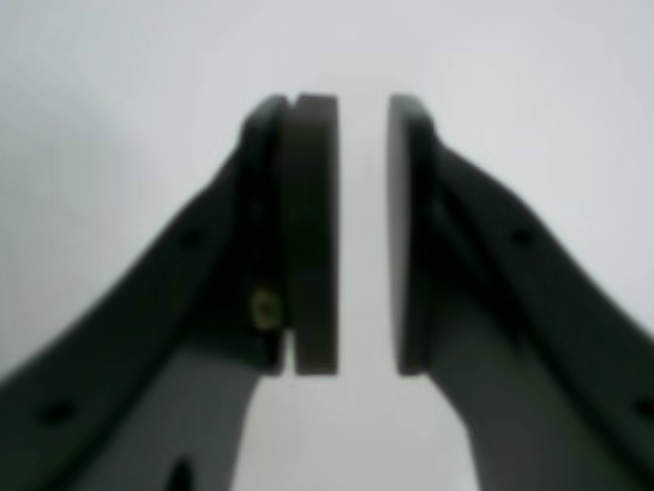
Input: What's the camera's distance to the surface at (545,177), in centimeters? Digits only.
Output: 21.8
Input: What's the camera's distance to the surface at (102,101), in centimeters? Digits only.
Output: 20.4
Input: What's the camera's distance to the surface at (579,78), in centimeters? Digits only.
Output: 22.8
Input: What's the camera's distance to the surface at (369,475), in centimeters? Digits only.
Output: 18.9
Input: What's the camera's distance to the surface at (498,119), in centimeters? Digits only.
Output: 22.0
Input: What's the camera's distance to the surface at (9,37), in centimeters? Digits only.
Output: 20.5
